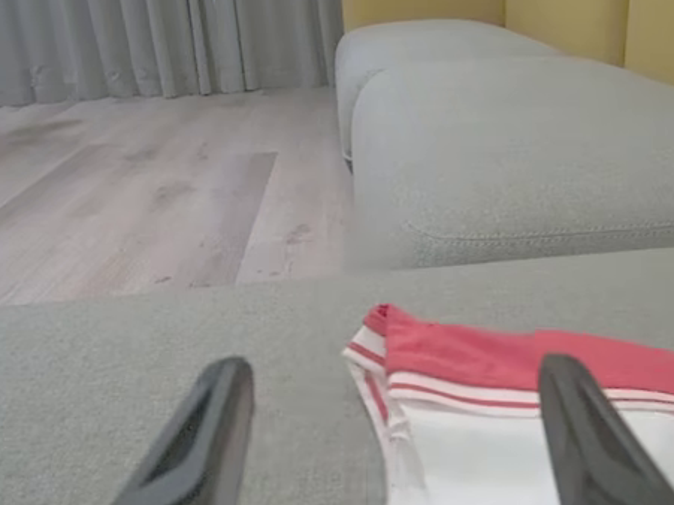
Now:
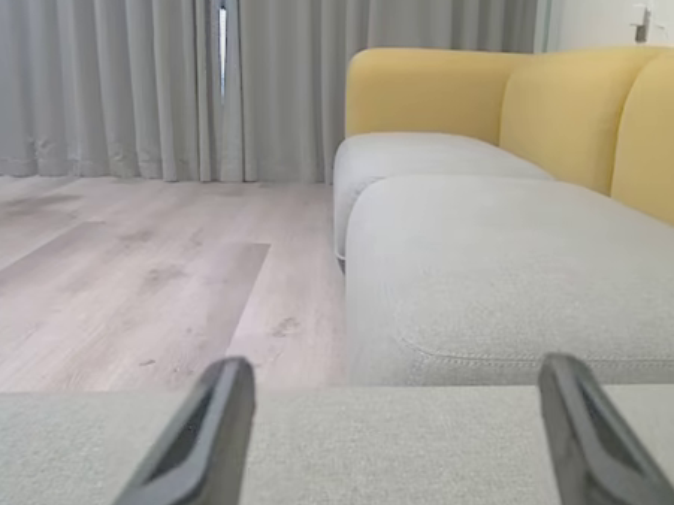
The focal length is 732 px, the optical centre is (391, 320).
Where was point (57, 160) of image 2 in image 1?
[54, 86]
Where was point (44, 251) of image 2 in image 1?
[50, 179]
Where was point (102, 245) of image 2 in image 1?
[108, 168]
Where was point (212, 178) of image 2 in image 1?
[213, 90]
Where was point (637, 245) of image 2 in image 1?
[651, 112]
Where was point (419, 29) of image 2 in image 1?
out of view
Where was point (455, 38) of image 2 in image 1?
out of view
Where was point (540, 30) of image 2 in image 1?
out of view
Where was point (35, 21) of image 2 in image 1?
out of view
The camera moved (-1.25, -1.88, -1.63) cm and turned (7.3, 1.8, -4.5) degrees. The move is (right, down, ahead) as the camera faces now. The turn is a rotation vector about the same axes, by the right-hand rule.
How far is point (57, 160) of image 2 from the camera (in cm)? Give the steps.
In image 1: (54, 86)
Lens distortion: small
Without the rotation = (54, 86) rotated by (-7.3, -1.8, 4.5) degrees = (53, 157)
Shift in x = 53 - 57 = -4 px, too small to triangulate
Depth: about 365.9 cm
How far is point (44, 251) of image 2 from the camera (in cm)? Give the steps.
In image 1: (50, 179)
Lens distortion: small
Without the rotation = (50, 179) rotated by (-7.3, -1.8, 4.5) degrees = (37, 246)
Shift in x = 37 - 44 = -7 px, too small to triangulate
Depth: about 226.0 cm
